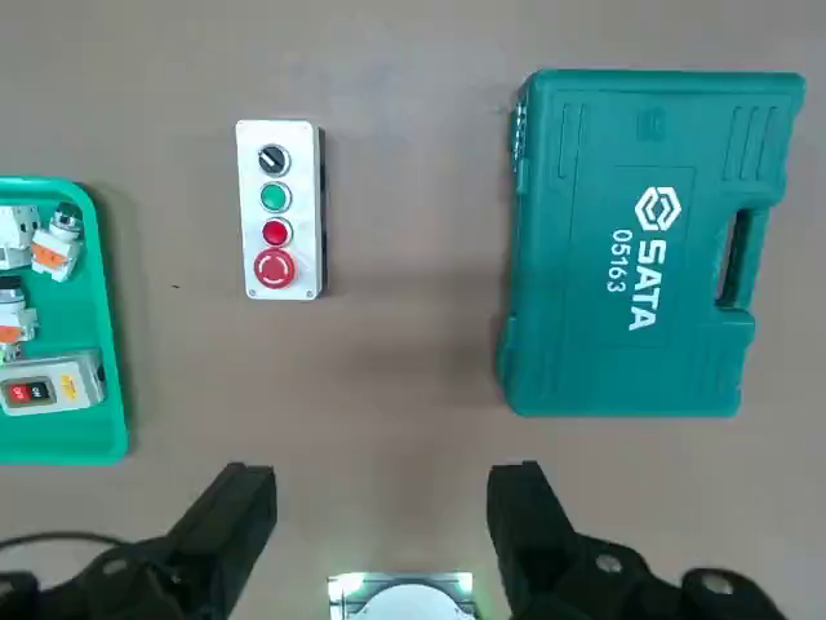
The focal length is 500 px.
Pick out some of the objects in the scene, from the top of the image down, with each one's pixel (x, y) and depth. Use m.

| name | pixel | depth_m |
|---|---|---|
| green plastic tool case | [643, 200] | 0.472 |
| white electrical connector | [18, 224] | 0.518 |
| green plastic tray | [75, 313] | 0.570 |

